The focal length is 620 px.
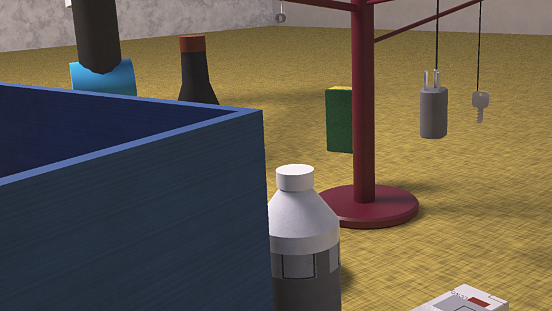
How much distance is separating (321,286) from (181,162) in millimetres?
234

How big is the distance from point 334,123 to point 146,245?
59.2cm

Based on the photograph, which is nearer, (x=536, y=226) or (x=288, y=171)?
(x=288, y=171)

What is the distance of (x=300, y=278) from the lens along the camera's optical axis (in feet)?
1.566

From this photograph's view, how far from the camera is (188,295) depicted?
302 millimetres

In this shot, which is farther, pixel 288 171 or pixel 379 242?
pixel 379 242

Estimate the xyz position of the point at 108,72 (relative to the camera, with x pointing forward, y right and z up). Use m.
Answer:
(0.935, -0.252, 0.124)

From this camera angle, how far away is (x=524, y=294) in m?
0.569

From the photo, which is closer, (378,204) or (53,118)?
(53,118)

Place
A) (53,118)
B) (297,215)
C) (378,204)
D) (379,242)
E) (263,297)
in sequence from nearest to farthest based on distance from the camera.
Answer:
(263,297)
(53,118)
(297,215)
(379,242)
(378,204)

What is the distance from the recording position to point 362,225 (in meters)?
0.730

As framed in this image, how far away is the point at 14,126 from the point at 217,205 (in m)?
0.240

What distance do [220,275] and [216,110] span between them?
88 millimetres

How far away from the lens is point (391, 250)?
67.4 centimetres

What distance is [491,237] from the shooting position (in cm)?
69.6

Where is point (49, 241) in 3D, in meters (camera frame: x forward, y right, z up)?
(0.237, -0.086, -0.033)

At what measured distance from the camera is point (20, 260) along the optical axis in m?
0.228

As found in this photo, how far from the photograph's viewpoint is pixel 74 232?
0.806ft

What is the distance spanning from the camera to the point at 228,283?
325mm

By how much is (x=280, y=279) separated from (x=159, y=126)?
17.5 cm

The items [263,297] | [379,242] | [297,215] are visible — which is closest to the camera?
[263,297]

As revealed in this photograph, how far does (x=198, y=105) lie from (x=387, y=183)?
1.925 feet

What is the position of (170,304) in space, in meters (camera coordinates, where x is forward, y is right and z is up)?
(0.293, -0.049, -0.070)
